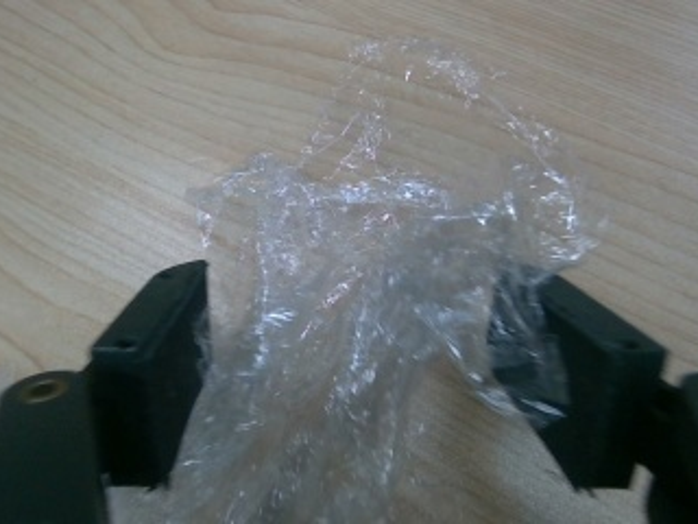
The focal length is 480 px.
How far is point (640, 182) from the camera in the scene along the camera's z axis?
140mm

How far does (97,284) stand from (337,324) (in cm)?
6.9

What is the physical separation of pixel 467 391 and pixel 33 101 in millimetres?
154

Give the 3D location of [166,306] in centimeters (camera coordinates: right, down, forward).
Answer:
(-3.0, 0.7, 7.6)

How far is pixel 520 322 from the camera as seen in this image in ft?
0.285

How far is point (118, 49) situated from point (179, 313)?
0.401ft

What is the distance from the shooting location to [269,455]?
0.087 m

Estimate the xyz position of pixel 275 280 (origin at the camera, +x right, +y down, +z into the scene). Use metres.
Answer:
(-0.016, 0.004, 0.100)

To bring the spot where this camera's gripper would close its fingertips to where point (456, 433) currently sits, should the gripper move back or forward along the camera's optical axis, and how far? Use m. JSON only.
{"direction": "back", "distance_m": 0.020}

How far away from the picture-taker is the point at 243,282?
10.2cm

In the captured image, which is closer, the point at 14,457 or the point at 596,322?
the point at 14,457

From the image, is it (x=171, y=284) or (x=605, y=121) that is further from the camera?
(x=605, y=121)

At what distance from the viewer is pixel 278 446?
87 millimetres

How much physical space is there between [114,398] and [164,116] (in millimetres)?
104

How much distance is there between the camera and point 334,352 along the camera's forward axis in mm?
92

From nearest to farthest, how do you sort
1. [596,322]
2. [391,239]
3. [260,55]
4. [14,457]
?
[14,457] → [596,322] → [391,239] → [260,55]

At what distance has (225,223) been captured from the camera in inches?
4.44

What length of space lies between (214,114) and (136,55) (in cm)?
3.9

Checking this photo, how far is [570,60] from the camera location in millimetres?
159

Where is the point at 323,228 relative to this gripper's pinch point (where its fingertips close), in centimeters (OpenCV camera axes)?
(-0.5, -1.4, -0.5)

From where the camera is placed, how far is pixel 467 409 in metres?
0.094

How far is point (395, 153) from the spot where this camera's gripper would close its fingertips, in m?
0.049

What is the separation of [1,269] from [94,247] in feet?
0.084

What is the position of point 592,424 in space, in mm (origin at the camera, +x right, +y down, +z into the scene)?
(36, 25, 74)

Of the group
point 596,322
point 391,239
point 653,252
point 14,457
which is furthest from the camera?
point 653,252

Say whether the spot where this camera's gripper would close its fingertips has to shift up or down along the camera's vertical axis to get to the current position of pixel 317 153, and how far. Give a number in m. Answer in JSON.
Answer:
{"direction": "up", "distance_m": 0.038}

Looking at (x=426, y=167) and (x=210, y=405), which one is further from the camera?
(x=426, y=167)
